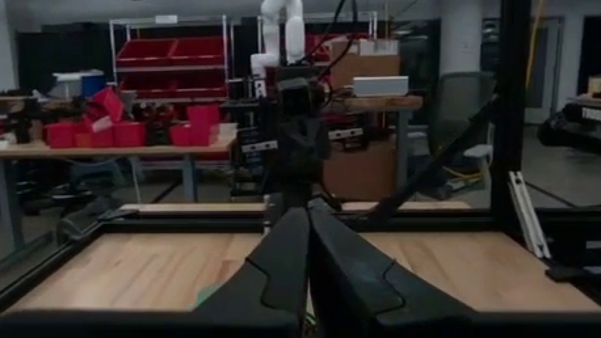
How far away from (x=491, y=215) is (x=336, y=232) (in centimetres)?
79.3

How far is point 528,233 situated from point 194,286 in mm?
528

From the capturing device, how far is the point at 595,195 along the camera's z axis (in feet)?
12.322

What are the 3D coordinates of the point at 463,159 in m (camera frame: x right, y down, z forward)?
(1.058, -0.066, 2.828)

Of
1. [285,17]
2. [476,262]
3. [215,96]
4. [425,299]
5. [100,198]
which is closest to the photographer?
[425,299]

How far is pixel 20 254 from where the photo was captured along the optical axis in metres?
2.849

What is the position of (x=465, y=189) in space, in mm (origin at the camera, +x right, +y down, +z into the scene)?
(1116, 136, 2966)

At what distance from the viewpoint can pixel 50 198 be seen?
3.592 meters

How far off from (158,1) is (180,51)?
27.95 inches

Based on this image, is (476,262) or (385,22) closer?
(476,262)

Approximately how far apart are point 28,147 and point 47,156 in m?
0.227

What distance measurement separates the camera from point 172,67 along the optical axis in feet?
15.785

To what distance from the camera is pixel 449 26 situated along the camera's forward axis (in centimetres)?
495.1

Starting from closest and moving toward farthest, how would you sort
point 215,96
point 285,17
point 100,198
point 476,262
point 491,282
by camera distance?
1. point 491,282
2. point 476,262
3. point 285,17
4. point 100,198
5. point 215,96

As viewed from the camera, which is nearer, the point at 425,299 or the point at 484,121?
the point at 425,299

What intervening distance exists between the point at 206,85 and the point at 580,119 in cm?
445.8

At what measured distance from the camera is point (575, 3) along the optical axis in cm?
502.3

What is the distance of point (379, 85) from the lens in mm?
2460

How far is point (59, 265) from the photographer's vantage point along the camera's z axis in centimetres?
64.2

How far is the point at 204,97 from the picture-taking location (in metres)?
4.776

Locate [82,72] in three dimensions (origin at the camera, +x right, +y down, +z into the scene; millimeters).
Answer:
(-2590, -1143, 4836)

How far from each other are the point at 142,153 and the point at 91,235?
1635 mm

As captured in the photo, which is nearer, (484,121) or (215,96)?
(484,121)
